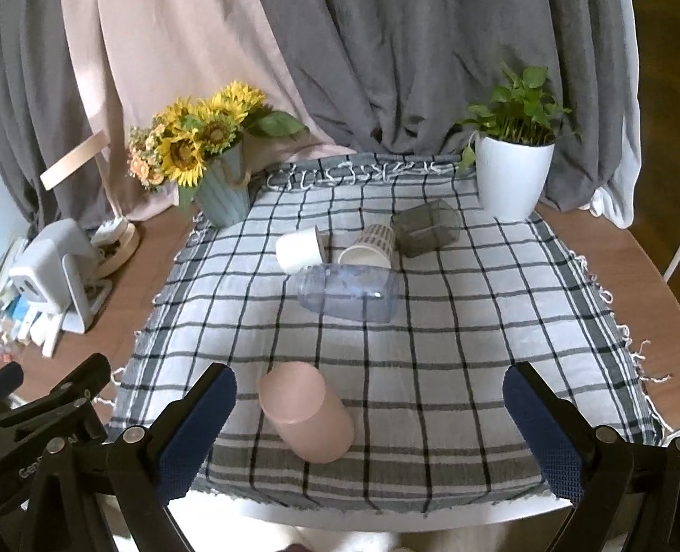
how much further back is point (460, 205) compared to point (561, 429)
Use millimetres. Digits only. 507
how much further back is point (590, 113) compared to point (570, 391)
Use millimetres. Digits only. 82
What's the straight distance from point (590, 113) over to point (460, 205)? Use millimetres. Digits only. 306
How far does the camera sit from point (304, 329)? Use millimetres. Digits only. 425
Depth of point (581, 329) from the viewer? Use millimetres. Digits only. 337
